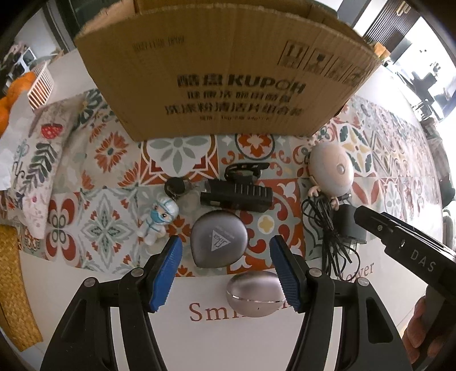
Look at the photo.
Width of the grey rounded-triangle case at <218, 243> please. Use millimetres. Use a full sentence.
The breadth of the grey rounded-triangle case at <218, 243> is about 52 millimetres.

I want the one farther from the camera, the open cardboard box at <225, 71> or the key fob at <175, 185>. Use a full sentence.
Between the key fob at <175, 185> and the open cardboard box at <225, 71>, the one that lies farther from the camera is the key fob.

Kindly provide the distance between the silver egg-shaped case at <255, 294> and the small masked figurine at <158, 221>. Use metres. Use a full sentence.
The vector from the silver egg-shaped case at <255, 294> to the small masked figurine at <158, 221> has a length of 0.113 metres.

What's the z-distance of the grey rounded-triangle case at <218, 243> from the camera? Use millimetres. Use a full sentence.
The estimated depth of the grey rounded-triangle case at <218, 243> from the camera is 151 millimetres.

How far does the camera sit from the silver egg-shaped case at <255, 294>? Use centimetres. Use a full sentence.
Seen from the camera, the silver egg-shaped case at <255, 294> lies at a depth of 14.3 centimetres.

